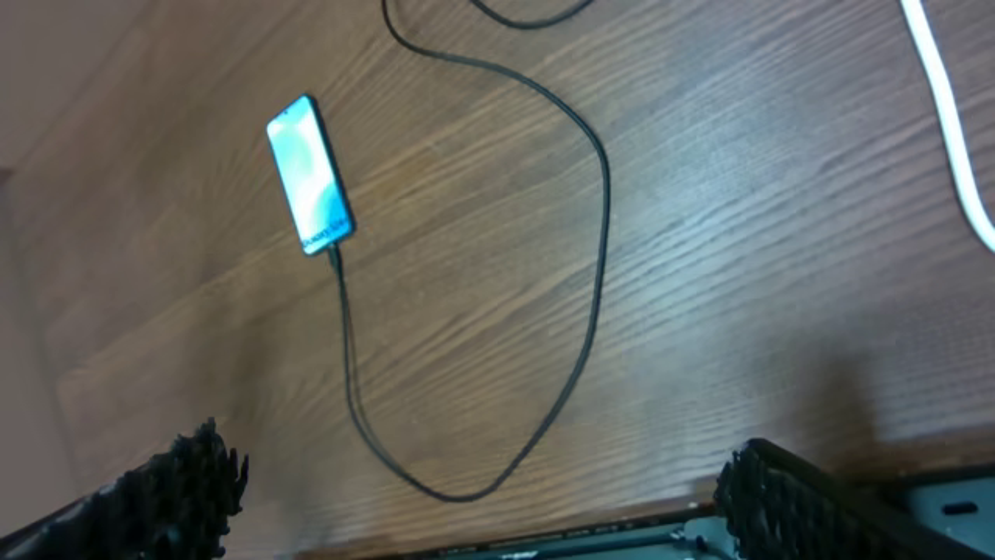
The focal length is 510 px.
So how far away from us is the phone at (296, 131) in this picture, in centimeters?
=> Approx. 53.6 centimeters
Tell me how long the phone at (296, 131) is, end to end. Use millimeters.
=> Approx. 159 millimeters
